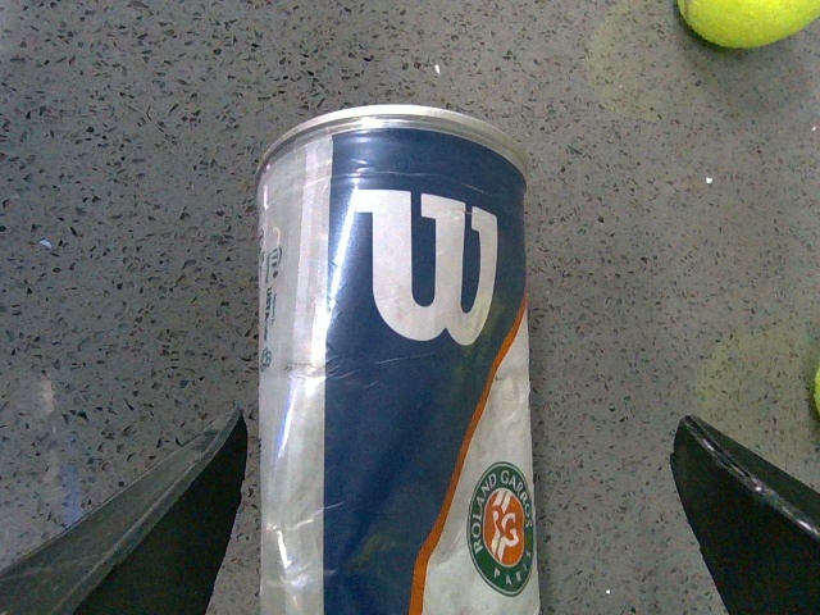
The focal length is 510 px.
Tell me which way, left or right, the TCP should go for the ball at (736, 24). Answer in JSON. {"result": "right"}
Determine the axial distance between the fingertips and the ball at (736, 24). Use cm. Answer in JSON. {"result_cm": 17.5}
